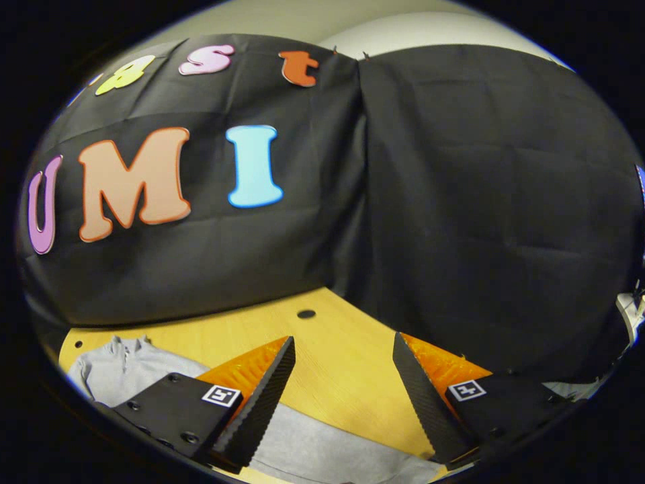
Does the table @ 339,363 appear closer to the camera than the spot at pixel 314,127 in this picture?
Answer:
yes
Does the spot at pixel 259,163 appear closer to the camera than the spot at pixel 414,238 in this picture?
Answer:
yes
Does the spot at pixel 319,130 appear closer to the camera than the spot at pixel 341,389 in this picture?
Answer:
no
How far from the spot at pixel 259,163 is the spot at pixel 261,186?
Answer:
Approximately 3.7 inches.
